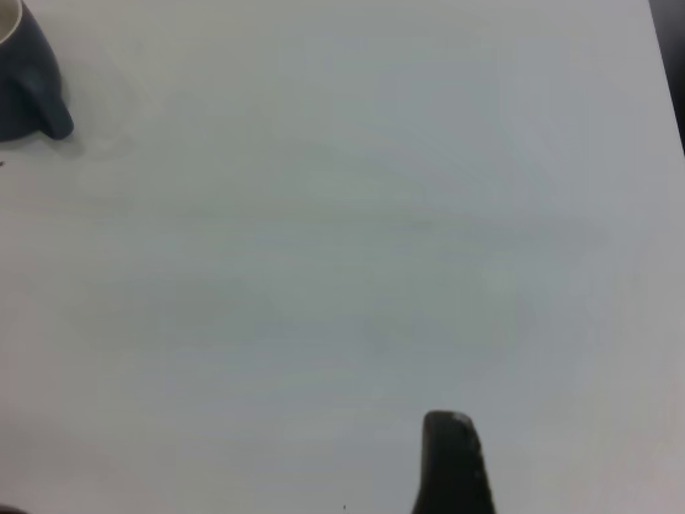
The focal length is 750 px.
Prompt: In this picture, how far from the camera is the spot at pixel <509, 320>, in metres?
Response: 0.508 m.

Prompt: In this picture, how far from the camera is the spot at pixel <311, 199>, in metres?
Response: 0.547 m.

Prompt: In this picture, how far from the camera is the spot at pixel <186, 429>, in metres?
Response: 0.463 m.

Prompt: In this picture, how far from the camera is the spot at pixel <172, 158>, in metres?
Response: 0.559 m.

